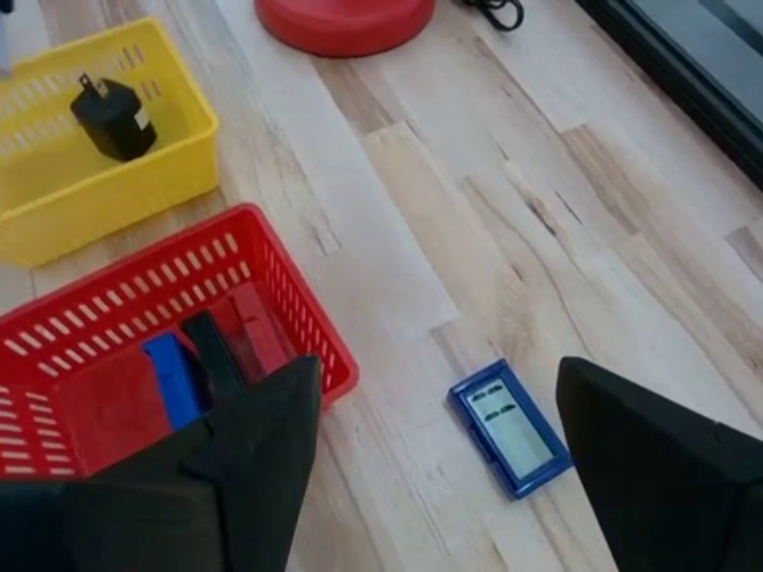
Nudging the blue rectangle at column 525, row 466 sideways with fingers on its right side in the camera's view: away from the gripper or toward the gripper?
Toward the gripper

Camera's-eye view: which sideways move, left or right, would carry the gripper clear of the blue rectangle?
Left

